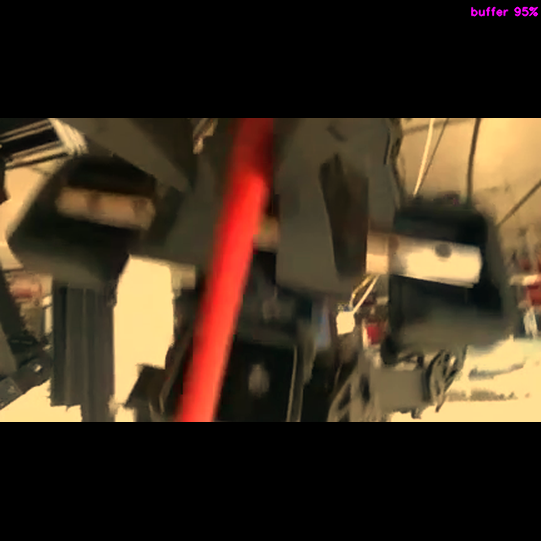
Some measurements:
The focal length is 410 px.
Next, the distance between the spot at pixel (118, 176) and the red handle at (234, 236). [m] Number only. 0.098
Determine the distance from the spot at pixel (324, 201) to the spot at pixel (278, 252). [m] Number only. 0.023
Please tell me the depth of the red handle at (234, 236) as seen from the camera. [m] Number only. 0.099
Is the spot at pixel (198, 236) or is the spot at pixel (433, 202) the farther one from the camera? spot at pixel (433, 202)
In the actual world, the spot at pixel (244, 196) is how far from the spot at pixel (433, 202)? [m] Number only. 0.103
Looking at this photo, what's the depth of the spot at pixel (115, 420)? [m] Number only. 0.480
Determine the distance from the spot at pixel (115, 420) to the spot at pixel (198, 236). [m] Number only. 0.420
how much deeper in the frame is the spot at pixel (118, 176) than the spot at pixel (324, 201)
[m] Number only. 0.044
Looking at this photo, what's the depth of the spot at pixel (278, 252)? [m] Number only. 0.137
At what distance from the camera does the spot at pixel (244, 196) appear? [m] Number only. 0.100
